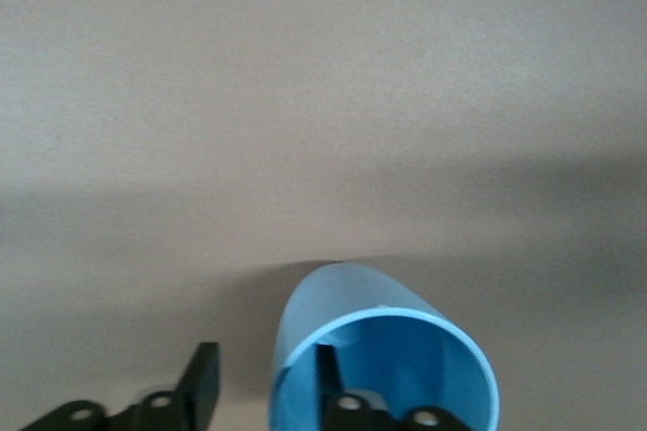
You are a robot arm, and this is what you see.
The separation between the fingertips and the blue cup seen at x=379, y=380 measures 2.9 in.
